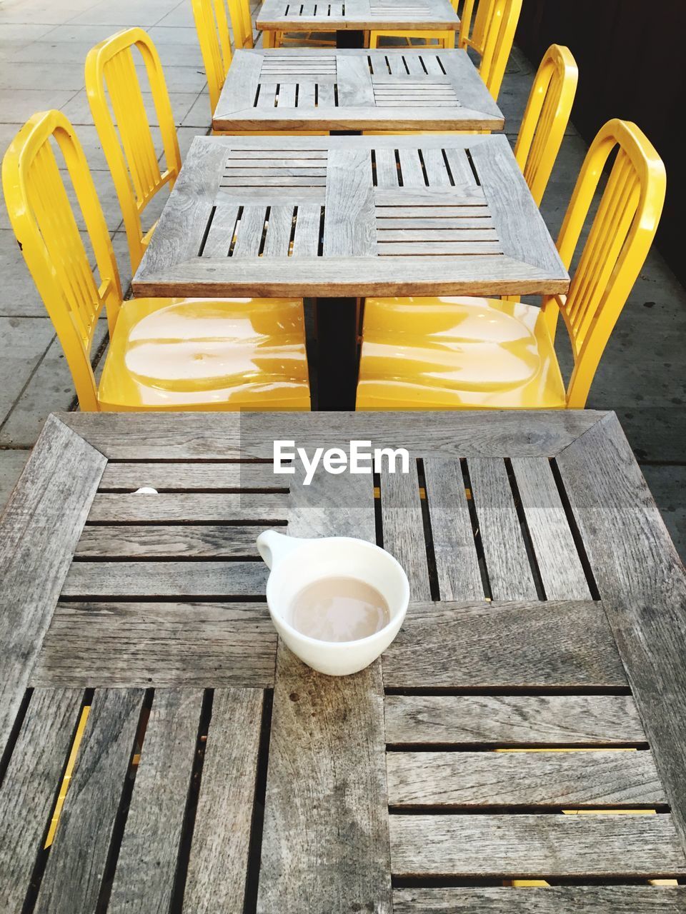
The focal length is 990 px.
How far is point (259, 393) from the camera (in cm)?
142.4
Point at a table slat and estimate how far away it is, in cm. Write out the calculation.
Location: (523, 780)
Endpoints: (389, 777), (657, 780)
Span in pixels = √((657 - 389)² + (780 - 777)²) = 268 px
Actual span ≈ 21.9 cm
Distance from the camera = focal length · actual span / span in pixels = 990 · 21.9 / 268 = 80.9 cm
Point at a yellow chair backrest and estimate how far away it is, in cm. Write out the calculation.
Location: (607, 245)
Endpoints: (571, 408), (634, 126)
Span in pixels = √((634 - 571)² + (408 - 126)²) = 289 px
Actual span ≈ 38.5 cm
Distance from the camera = focal length · actual span / span in pixels = 990 · 38.5 / 289 = 131.9 cm
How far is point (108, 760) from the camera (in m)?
0.81
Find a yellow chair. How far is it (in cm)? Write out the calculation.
Location: (519, 331)
Endpoints: (359, 408), (664, 191)
Span in pixels = √((664 - 359)² + (408 - 191)²) = 374 px
Actual span ≈ 54.5 cm
Distance from the camera = focal length · actual span / span in pixels = 990 · 54.5 / 374 = 144.3 cm
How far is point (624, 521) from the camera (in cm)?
97.5
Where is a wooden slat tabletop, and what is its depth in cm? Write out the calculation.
Location: (349, 221)
Endpoints: (159, 221), (539, 217)
Span in pixels = √((539 - 159)² + (221 - 217)²) = 380 px
Actual span ≈ 52.6 cm
Distance from the camera = focal length · actual span / span in pixels = 990 · 52.6 / 380 = 137.0 cm
